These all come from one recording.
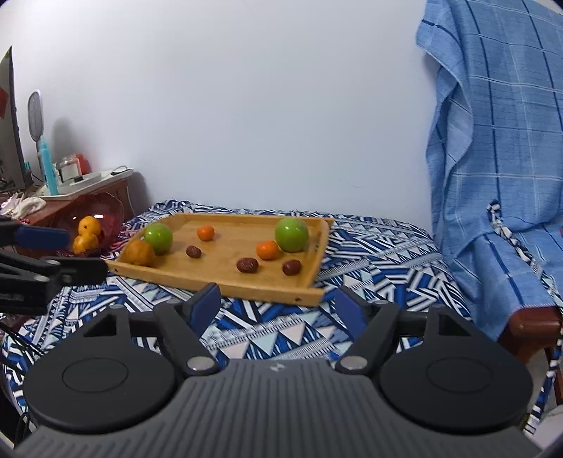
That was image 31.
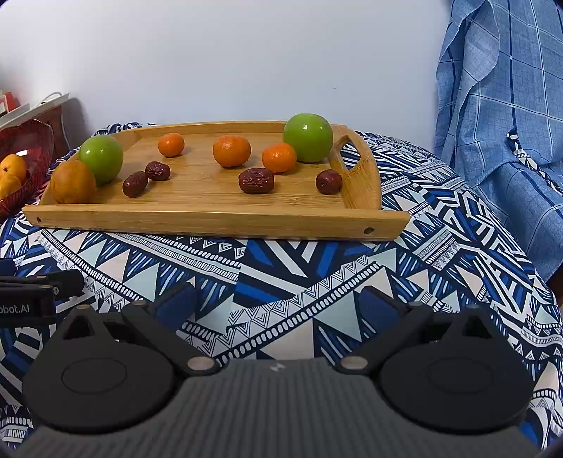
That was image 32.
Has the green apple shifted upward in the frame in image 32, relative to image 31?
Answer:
Yes
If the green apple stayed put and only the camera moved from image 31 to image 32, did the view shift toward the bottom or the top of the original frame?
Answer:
The bottom
